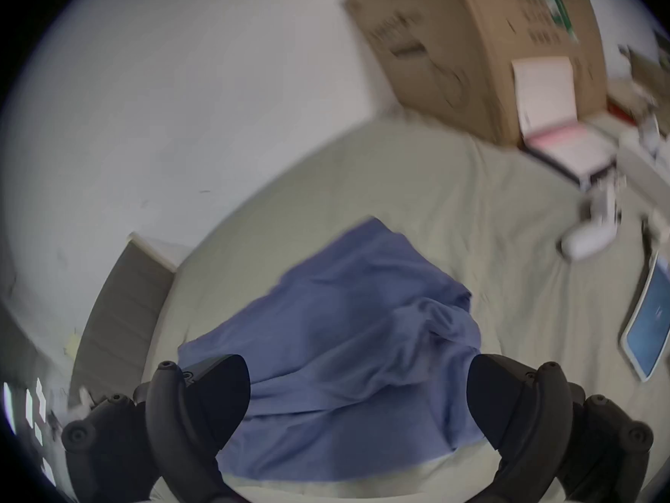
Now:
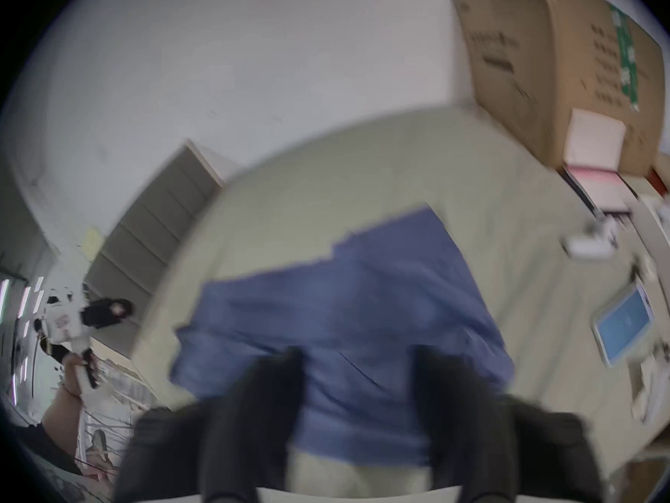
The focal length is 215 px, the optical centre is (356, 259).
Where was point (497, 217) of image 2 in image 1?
[464, 244]
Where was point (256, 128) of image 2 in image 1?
[190, 207]
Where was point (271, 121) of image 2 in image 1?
[202, 195]
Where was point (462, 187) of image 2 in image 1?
[409, 215]
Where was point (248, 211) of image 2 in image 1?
[198, 303]
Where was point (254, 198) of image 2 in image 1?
[202, 287]
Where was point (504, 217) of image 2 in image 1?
[473, 238]
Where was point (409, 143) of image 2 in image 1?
[338, 178]
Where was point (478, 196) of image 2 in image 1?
[432, 221]
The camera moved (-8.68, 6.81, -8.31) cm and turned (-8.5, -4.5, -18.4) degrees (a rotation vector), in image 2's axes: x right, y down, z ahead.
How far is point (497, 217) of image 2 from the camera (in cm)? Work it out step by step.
Same point in image 1: (464, 244)
Lens distortion: too large to triangulate
Depth ≈ 33.6 cm
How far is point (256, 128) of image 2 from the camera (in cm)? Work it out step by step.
Same point in image 1: (190, 207)
Lens distortion: too large to triangulate
Depth ≈ 92.1 cm
